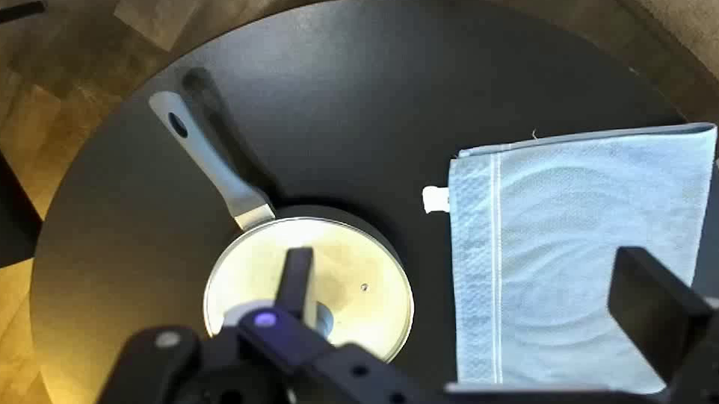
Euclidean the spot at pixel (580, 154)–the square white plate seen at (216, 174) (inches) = can't see any square white plate
the spot at pixel (623, 238)–the spot at pixel (672, 317) distance (inches) = 26.2
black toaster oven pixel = not in the image
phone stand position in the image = not found
lid position in the image = (367, 258)
